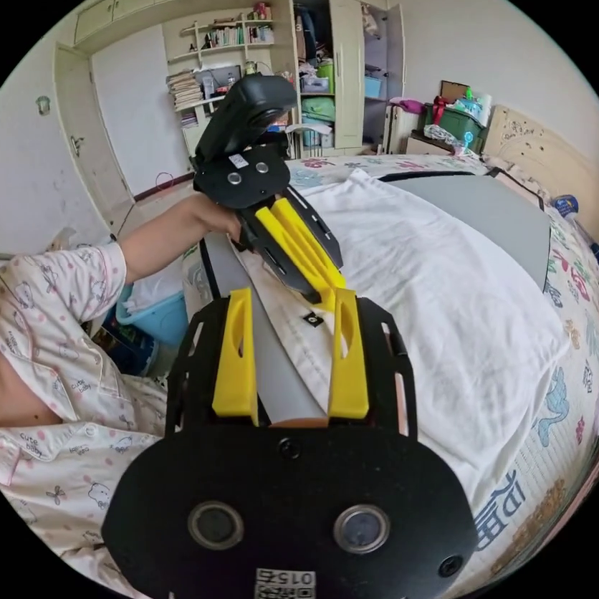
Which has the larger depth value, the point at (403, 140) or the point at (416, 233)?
the point at (403, 140)
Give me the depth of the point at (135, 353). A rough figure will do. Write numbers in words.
one hundred twelve centimetres
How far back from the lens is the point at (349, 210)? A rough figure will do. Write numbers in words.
sixty centimetres
